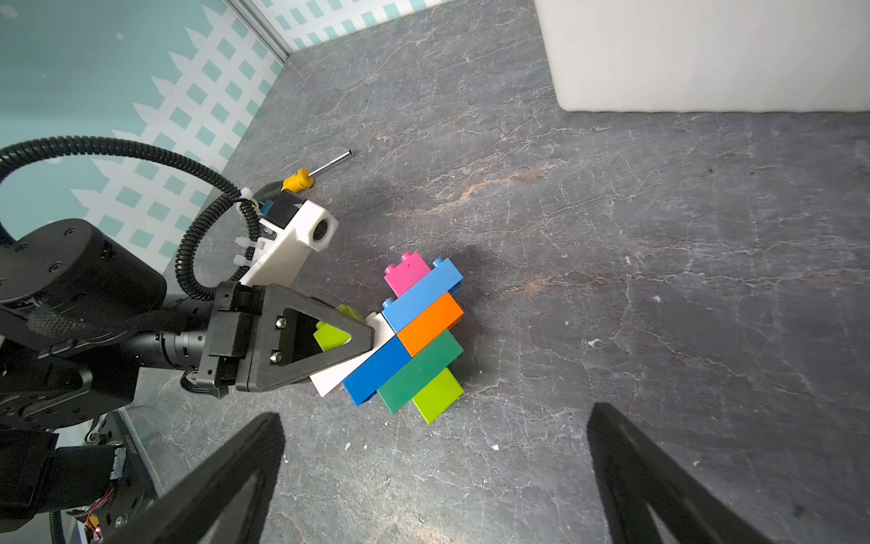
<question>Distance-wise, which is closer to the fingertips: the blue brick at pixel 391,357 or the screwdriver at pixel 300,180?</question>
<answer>The blue brick</answer>
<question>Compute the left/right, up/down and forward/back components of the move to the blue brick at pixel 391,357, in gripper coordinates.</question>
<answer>2.6 cm left, then 5.7 cm down, then 9.5 cm forward</answer>
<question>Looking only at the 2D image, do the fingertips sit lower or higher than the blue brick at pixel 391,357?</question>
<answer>Lower</answer>
